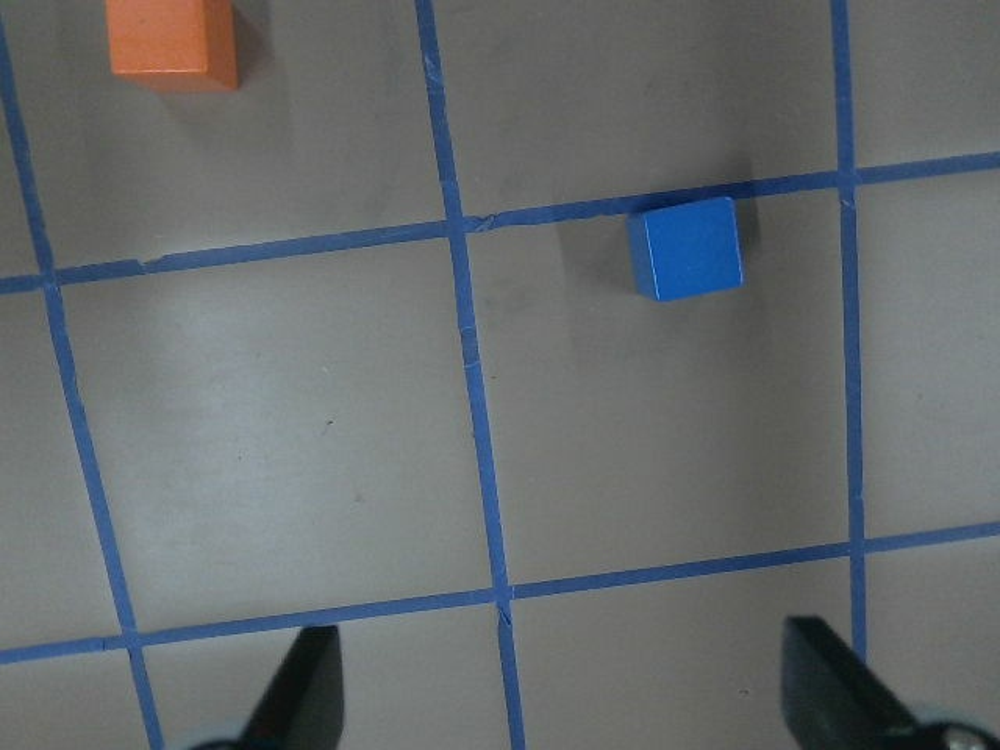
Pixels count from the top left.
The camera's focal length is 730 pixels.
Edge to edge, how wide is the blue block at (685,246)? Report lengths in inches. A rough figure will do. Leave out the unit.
2

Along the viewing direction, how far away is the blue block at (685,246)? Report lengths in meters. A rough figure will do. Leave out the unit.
0.39

